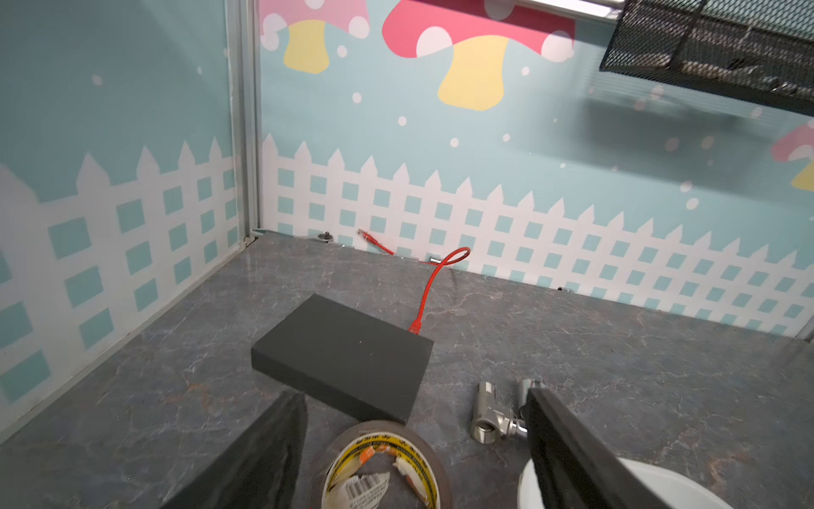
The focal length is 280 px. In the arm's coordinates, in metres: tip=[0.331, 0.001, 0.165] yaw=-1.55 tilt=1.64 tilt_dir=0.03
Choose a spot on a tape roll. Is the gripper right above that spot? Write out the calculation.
Tape roll: at (374, 433)
Going straight down, the gripper lands: below the image
Offset right in the image ≈ -0.006 m
Offset up in the image ≈ 0.084 m
Image right, in the arm's axes = (cos(yaw), sin(yaw)) = (cos(-1.55), sin(-1.55)) = (0.021, -1.000)
Image up, in the arm's axes = (-sin(yaw), cos(yaw)) = (1.000, 0.021)
Move = offset right · image right + offset up · image up = -0.006 · (0.021, -1.000) + 0.084 · (1.000, 0.021) = (0.084, 0.008) m
Target = tip + move = (0.331, 0.001) + (0.084, 0.008) = (0.415, 0.009) m
Length of the move = √(0.084² + 0.008²) = 0.084 m
Lined up (within 0.02 m)? 0.084 ≥ 0.02, so no
